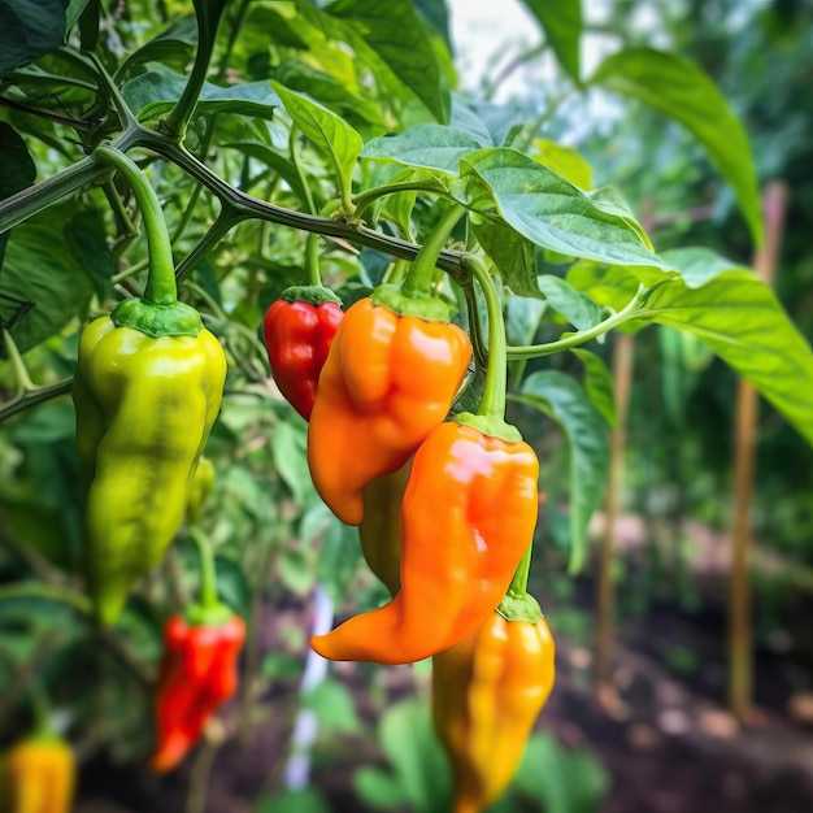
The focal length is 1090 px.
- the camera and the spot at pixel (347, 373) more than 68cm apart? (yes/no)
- no
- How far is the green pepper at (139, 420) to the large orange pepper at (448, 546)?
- 9cm
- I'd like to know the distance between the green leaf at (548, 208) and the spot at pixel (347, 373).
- 7cm
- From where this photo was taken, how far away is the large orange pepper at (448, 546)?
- 30cm
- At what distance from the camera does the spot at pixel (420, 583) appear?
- 30cm
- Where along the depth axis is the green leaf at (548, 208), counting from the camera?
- 29cm
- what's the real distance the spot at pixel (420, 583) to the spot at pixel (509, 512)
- 3cm
